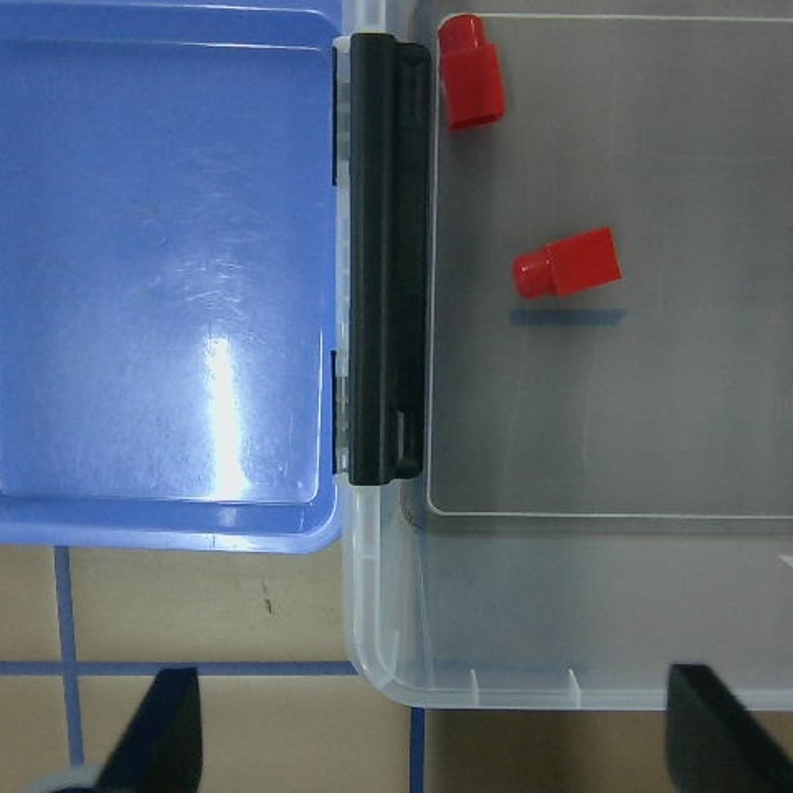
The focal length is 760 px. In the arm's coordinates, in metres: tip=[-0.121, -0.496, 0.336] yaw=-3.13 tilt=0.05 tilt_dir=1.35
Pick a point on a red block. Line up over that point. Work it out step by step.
Red block: pixel (579, 263)
Going straight down, the gripper lands at: (413, 474)
Gap right in the image ≈ 0.099 m
Gap up in the image ≈ 0.090 m
Image right, in the arm's axes = (cos(yaw), sin(yaw)) = (cos(-3.13), sin(-3.13)) = (-1.000, -0.012)
Image up, in the arm's axes = (-sin(yaw), cos(yaw)) = (0.012, -1.000)
Move = gap right · image right + gap up · image up = 0.099 · (-1.000, -0.012) + 0.090 · (0.012, -1.000) = (-0.098, -0.091) m
New position = tip + move = (-0.121, -0.496) + (-0.098, -0.091) = (-0.219, -0.587) m
Distance to move = √((-0.098)² + (-0.091)²) = 0.134 m
Lined up to begin with (within 0.02 m)? 0.134 ≥ 0.02, so no
